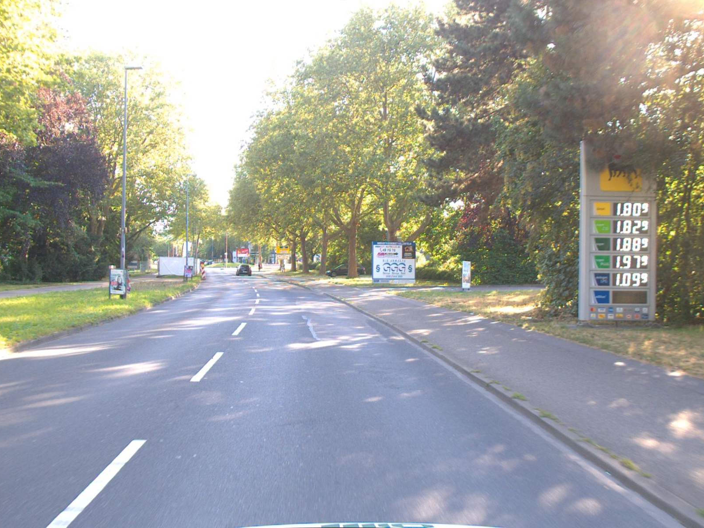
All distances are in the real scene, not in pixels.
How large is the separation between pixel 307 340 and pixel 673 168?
854 cm

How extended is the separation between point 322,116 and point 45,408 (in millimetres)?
44513

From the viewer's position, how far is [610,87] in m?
12.4

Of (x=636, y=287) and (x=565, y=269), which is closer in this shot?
(x=636, y=287)

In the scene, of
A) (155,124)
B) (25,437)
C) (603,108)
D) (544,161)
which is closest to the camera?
(25,437)

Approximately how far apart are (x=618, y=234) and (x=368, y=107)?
110ft

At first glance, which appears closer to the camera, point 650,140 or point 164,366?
point 164,366

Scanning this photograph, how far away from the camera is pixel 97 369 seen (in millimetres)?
10298

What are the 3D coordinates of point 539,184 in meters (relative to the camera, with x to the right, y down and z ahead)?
(4.90, -1.97, 18.61)

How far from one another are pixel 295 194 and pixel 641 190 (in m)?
49.5

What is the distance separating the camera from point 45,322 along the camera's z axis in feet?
54.3

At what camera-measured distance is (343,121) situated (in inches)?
1940

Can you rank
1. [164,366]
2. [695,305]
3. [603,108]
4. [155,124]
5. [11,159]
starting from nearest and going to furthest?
1. [164,366]
2. [603,108]
3. [695,305]
4. [11,159]
5. [155,124]

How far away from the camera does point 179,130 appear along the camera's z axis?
59552 mm

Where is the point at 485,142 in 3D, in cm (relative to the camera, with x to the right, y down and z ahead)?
(467, -405, 2489)

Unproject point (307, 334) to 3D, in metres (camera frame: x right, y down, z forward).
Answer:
(-0.97, 1.48, 15.61)

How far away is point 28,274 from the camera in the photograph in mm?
47890

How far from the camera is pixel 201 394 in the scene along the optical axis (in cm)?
815

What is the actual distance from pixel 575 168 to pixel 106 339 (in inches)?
471

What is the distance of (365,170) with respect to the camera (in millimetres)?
44767

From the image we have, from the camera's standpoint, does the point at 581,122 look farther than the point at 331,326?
No

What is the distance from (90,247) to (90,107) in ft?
34.1

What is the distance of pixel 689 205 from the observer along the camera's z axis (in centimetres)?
1723
